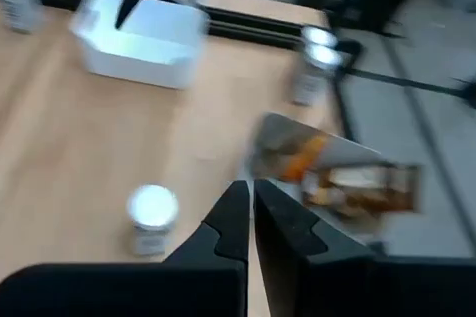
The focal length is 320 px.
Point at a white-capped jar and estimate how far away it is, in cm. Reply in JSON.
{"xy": [151, 206], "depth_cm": 32.3}
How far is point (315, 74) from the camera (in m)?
0.539
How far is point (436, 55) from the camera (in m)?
2.411
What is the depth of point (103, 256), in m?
0.386
